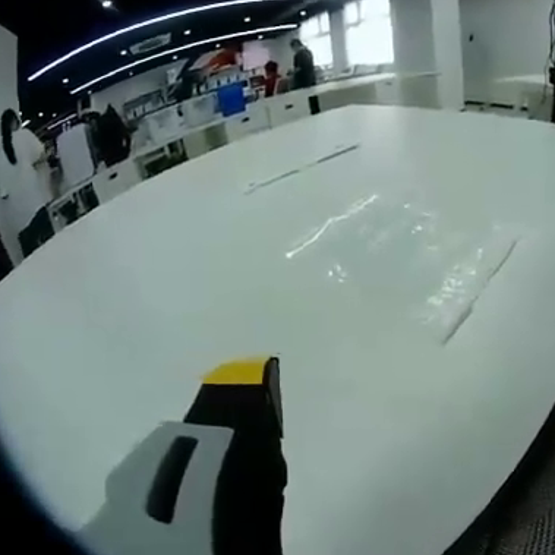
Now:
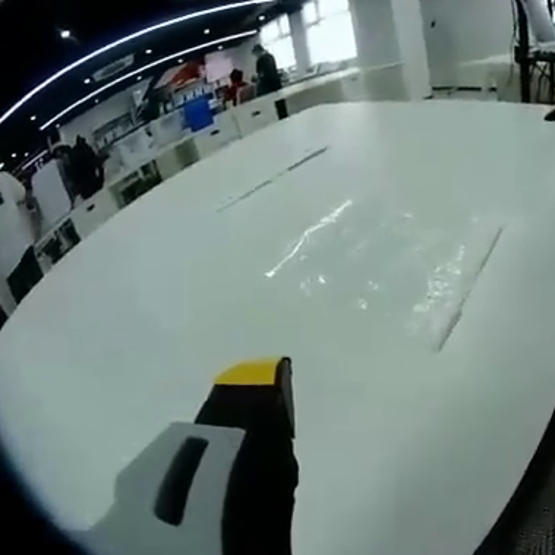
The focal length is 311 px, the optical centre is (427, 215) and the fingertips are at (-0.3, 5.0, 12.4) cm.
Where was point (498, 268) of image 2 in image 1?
[512, 275]
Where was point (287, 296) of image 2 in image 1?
[303, 281]
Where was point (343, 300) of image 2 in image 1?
[357, 292]
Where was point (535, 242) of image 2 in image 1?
[551, 251]
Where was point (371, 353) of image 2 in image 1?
[380, 342]
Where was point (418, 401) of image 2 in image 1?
[421, 392]
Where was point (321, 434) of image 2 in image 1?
[323, 420]
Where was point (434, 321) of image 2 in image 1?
[445, 315]
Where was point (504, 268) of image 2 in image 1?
[518, 275]
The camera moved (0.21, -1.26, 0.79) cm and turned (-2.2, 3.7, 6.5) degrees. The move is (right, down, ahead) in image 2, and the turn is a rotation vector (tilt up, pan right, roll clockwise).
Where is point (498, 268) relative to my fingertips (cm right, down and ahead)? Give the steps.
Same point in image 1: (512, 275)
Lens distortion: small
Without the rotation = (512, 275) rotated by (2.2, -3.7, -6.5) degrees = (496, 253)
Parallax in y = 253 - 268 = -15 px
Pixels from centre = 253 - 215 = 38 px
Depth = (focal length · move down - pixels from centre · move ahead) / parallax = (311 · (-1.26) - 38 · 0.79) / (-15) = (-391.86 - 30.02) / (-15) = -421.88 / (-15) = 28.1 cm
Right of the camera ≈ 6.6 cm
Down from the camera ≈ 4.9 cm
From the fingertips = (right, down, depth) - fingertips = (6.6, 4.9, 28.1) - (-0.3, 5.0, 12.4) = (6.9, -0.1, 15.7) cm
If I closed now, would that point be between the fingertips? no
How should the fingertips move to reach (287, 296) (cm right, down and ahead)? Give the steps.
Same point in image 1: (303, 281)
Lens distortion: too large to triangulate
Depth ≈ 28.9 cm
Right of the camera ≈ -14.5 cm
Down from the camera ≈ 8.3 cm
From the fingertips = (right, down, depth) - fingertips = (-14.5, 8.3, 28.9) - (-0.3, 5.0, 12.4) = (-14.2, 3.3, 16.5) cm
If I closed now, would that point be between the fingertips? no
